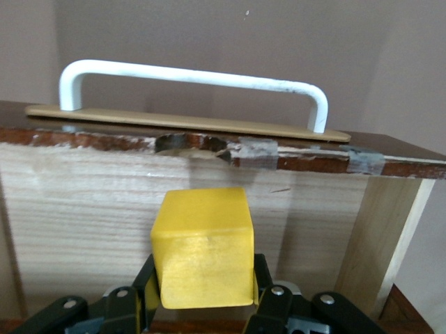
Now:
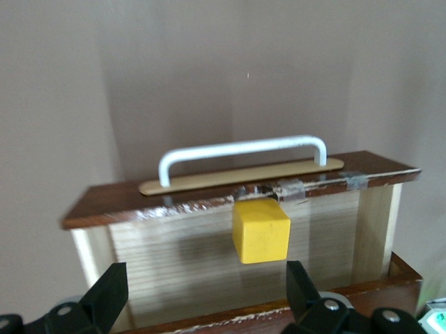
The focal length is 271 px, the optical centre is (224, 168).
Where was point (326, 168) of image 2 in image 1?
[322, 137]
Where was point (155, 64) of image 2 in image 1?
out of view
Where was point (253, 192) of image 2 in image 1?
[197, 144]
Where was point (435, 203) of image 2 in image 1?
out of view
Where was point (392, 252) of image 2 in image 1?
[394, 285]
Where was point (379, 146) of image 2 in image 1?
hidden
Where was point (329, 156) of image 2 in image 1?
[331, 128]
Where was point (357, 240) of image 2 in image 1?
[347, 258]
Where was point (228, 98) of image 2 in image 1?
[216, 39]
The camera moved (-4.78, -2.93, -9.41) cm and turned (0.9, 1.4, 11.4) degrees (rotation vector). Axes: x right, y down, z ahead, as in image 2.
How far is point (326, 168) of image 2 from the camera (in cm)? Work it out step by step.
Match in image 1: (322, 137)
Lens distortion: small
Corrected for the turn = (322, 137) rotated by (-0.9, -1.4, -11.4) degrees = (307, 124)
Disparity in y = 124 - 168 = -44 px
Pixels from centre = 124 - 168 = -44 px
Depth = (focal length · move down - pixels from centre · move ahead) / disparity = (271 · (-2.93) - (-44) · (-9.41)) / (-44) = (-794.03 - 414.04) / (-44) = -1208.07 / (-44) = 27.5 cm
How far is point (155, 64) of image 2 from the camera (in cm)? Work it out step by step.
Match in image 1: out of view, so can't triangulate
Depth by eye ≈ 35.0 cm
